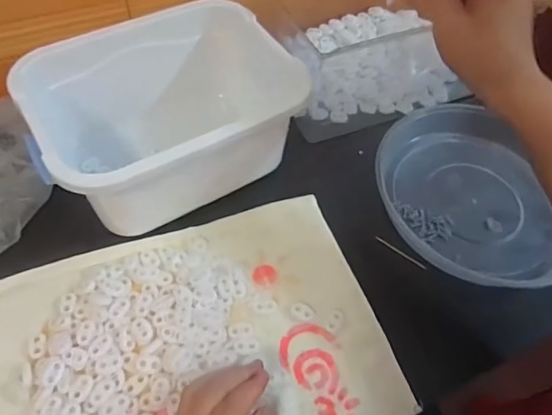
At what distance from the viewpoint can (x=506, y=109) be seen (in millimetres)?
323

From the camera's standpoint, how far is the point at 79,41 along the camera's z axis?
0.450 metres

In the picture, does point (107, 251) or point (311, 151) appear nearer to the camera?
point (107, 251)

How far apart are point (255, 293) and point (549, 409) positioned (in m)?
0.698

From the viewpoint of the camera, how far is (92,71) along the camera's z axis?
473 millimetres

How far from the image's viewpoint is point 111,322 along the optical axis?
40.6 centimetres

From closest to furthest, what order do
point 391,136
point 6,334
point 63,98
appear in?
1. point 6,334
2. point 63,98
3. point 391,136

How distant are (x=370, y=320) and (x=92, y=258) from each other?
28.6 cm

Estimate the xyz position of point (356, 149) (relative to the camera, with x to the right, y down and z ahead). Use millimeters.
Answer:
(98, -71, 553)

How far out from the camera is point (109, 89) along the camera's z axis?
49.6cm

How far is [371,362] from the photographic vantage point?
1.322 feet

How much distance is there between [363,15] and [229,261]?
0.425 meters

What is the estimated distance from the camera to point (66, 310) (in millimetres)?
410

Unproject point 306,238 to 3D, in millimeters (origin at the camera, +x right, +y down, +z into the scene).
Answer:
(32, 32, 472)

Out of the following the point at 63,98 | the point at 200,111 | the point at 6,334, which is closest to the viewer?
the point at 6,334

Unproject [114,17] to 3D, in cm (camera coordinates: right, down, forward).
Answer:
(-19.1, -22.5, 53.5)

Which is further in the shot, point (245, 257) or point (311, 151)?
point (311, 151)

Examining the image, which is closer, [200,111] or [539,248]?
[539,248]

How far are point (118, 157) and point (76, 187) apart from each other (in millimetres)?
191

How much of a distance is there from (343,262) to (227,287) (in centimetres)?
12.0

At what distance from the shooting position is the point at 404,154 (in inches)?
20.54

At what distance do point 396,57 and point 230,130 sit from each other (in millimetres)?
320

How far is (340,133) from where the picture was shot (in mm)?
554
